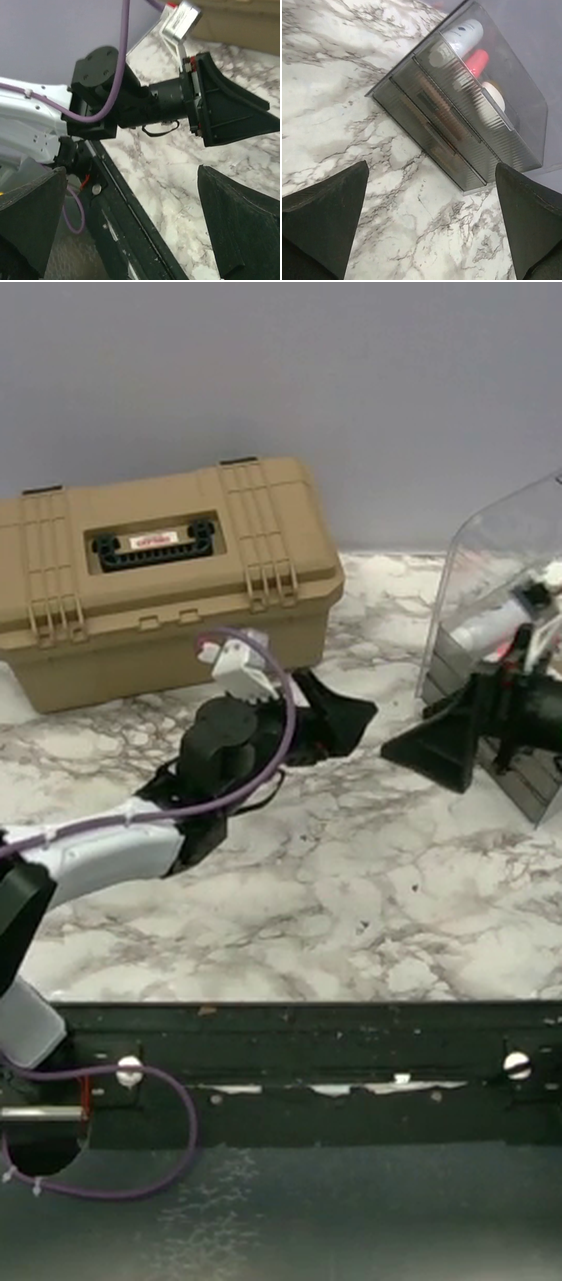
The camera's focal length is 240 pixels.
end effector to the pink tube at x=478, y=60 axial: 10.0 inches
axial distance tip to the shut grey drawers at x=445, y=132: 6.4 inches
end effector tip to the white tube at x=464, y=34 distance: 9.9 inches
the shut grey drawers at x=445, y=132 side relative to gripper (left/right): Right
the pink tube at x=478, y=60 lateral offset from jaws: 2.5 inches right
